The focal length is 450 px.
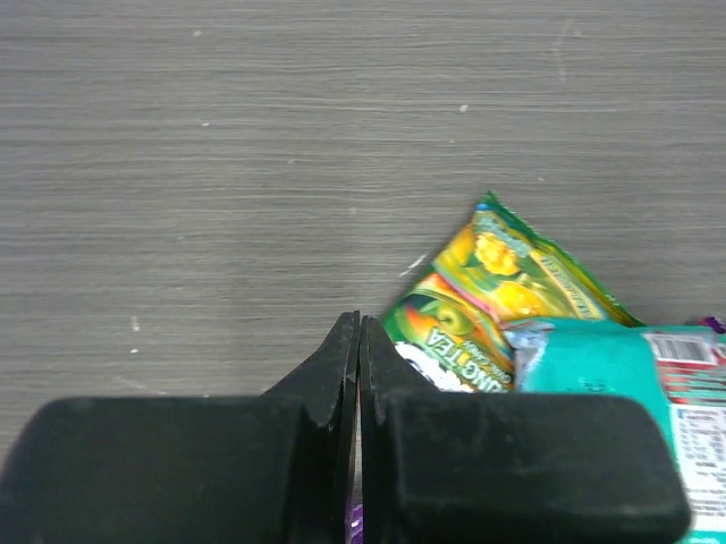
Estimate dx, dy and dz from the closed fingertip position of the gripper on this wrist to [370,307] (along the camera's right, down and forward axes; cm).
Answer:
(0.7, 0.6, 14.6)

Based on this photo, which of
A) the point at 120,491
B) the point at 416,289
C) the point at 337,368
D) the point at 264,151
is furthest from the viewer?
the point at 264,151

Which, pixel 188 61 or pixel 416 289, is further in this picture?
pixel 188 61

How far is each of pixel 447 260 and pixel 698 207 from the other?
196 mm

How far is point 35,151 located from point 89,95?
5.3 cm

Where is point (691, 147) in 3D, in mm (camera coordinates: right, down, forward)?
(243, -93, 326)

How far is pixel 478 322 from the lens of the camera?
0.266 meters

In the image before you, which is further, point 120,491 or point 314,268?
point 314,268

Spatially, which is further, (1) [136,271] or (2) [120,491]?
(1) [136,271]

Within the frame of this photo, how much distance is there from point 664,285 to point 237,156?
1.021ft

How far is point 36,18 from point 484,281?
367 mm

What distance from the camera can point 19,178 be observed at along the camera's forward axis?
0.299 m

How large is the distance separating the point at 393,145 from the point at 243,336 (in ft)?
0.547

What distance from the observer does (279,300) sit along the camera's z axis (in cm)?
29.4

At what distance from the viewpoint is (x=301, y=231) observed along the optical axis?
302 mm

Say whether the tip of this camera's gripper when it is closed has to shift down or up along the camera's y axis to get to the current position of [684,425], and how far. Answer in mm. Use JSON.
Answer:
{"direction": "down", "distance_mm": 62}

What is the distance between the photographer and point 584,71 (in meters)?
0.332

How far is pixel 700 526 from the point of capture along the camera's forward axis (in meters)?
0.216

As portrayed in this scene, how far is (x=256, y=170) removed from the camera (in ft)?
1.009

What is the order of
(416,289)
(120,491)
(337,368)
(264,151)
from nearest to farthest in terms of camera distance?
(120,491) → (337,368) → (416,289) → (264,151)

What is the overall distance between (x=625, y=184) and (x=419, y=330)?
0.192 m

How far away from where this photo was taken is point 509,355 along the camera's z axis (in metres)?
0.267

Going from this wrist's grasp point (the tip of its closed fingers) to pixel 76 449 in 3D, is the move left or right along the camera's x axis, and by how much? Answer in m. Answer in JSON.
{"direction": "left", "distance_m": 0.018}

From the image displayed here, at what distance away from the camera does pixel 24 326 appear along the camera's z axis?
283 millimetres

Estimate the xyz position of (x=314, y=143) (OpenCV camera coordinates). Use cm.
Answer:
(-3.4, -9.2, 31.3)

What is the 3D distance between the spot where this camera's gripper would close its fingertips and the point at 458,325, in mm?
131

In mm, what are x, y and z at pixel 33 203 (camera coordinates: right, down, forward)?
(-223, -48, 297)
